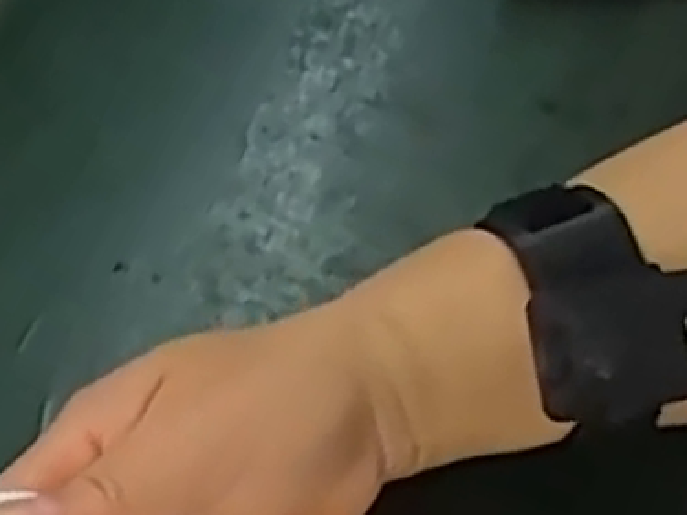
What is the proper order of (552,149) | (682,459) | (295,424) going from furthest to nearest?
1. (552,149)
2. (682,459)
3. (295,424)

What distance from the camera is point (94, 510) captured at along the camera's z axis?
290 millimetres

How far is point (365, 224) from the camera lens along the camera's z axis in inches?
17.30

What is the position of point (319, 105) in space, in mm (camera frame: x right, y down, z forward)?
(-9, -57, 465)

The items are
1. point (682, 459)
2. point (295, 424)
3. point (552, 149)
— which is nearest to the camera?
point (295, 424)

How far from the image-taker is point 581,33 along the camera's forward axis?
47.8 centimetres

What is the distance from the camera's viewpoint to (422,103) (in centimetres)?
46.6

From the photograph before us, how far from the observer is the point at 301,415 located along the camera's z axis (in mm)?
316

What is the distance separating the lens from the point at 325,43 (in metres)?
0.481

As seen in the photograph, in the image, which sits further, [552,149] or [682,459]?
[552,149]

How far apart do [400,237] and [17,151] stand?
0.138m

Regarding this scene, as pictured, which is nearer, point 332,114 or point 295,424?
point 295,424

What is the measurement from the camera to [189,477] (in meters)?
0.302

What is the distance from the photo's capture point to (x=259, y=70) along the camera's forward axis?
1.556 ft

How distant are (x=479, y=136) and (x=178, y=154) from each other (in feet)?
0.362

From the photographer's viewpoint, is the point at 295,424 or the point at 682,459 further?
the point at 682,459

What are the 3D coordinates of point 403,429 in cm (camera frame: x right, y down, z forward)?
(1.7, 4.6, 34.3)

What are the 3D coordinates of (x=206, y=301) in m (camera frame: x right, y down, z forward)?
(-0.046, 0.014, 0.424)

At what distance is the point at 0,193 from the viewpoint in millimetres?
433

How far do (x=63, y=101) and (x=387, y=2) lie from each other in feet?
0.433

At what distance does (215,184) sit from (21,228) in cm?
6.8

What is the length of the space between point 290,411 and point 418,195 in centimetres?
15.1

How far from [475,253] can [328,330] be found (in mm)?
51
